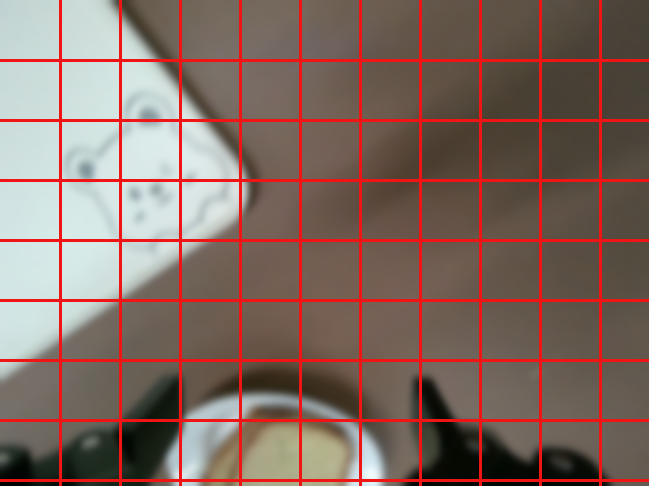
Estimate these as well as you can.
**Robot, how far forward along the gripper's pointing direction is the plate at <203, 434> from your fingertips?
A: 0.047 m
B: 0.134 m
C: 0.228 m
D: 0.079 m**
C

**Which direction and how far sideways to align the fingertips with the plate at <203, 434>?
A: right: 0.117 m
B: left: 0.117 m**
B

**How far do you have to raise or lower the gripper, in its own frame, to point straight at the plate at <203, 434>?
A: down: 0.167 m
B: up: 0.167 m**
A

